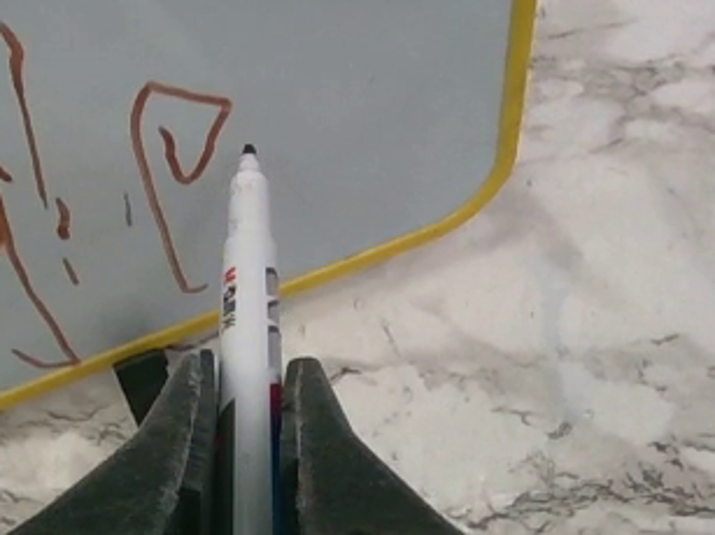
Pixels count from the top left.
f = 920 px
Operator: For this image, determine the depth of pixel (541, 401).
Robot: 26.9 cm
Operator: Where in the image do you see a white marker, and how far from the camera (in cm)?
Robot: (248, 326), 14.7 cm
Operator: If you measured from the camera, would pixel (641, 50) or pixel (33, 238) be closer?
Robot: Pixel (33, 238)
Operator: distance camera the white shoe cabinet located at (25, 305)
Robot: No white shoe cabinet in view, so I can't say.
